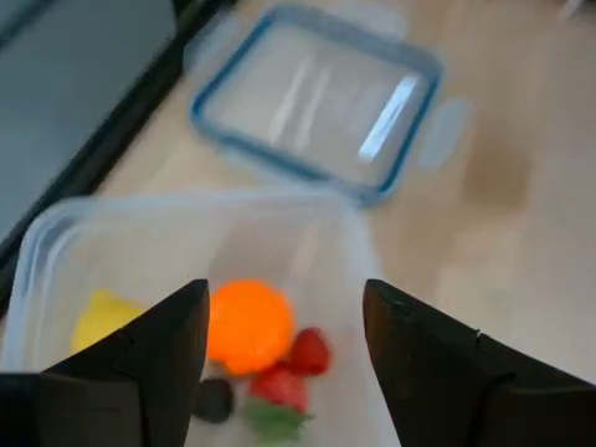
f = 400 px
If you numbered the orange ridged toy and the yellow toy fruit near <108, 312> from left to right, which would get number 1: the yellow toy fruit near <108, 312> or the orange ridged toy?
the yellow toy fruit

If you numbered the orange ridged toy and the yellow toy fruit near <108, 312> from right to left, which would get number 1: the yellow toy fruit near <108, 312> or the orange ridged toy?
the orange ridged toy

